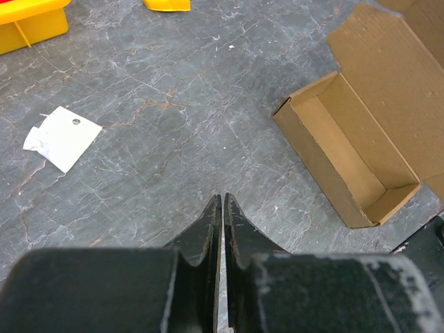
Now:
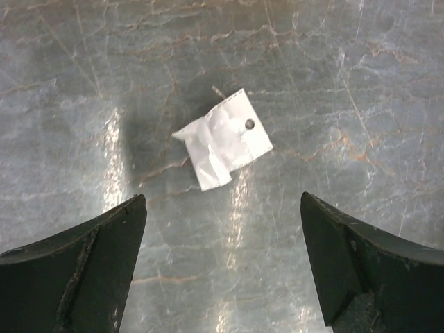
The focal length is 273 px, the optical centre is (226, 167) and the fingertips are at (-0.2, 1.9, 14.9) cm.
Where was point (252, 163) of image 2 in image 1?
[93, 142]
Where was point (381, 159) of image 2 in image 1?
[182, 100]
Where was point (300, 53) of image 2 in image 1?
[86, 73]
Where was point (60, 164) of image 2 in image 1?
out of view
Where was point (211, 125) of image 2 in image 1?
[46, 131]
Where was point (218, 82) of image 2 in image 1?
[42, 110]
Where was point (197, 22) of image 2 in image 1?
[10, 87]
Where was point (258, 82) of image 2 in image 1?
[69, 98]
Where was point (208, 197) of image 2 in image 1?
[75, 178]
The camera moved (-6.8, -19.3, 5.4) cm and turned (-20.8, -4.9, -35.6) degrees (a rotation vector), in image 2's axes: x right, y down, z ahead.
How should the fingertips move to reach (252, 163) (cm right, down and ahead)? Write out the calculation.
Match in image 1: (93, 142)
Lens distortion: small
Corrected for the turn = (93, 142) rotated by (20.8, 4.9, 35.6) degrees = (177, -36)
Shift in y = -36 - 163 = -199 px
Pixels from centre = -36 - 167 = -203 px
Depth = (focal length · move down - pixels from centre · move ahead) / shift = (273 · (-19.3) - (-203) · 5.4) / (-199) = (-5268.9 - (-1096.2)) / (-199) = -4172.7 / (-199) = 21.0 cm
Right of the camera = (x - centre x) · depth / focal length = (252 - 226) · 21.0 / 273 = 2.0 cm
Down from the camera = (y - centre y) · depth / focal length = (163 - 167) · 21.0 / 273 = -0.3 cm
Offset = (right, down, depth) - fingertips = (2.0, -0.3, 21.0) - (-0.2, 1.9, 14.9) = (2.2, -2.2, 6.1) cm
If I closed now, would that point be between the fingertips? no
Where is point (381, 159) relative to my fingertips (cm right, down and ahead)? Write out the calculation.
Match in image 1: (182, 100)
Lens distortion: small
Corrected for the turn = (182, 100) rotated by (20.8, 4.9, 35.6) degrees = (288, -23)
Shift in y = -23 - 159 = -182 px
Pixels from centre = -23 - 167 = -190 px
Depth = (focal length · move down - pixels from centre · move ahead) / shift = (273 · (-19.3) - (-190) · 5.4) / (-182) = (-5268.9 - (-1026)) / (-182) = -4242.9 / (-182) = 23.3 cm
Right of the camera ≈ 13.4 cm
Down from the camera ≈ -0.7 cm
Offset = (right, down, depth) - fingertips = (13.4, -0.7, 23.3) - (-0.2, 1.9, 14.9) = (13.6, -2.6, 8.4) cm
If I closed now, would that point be between the fingertips? no
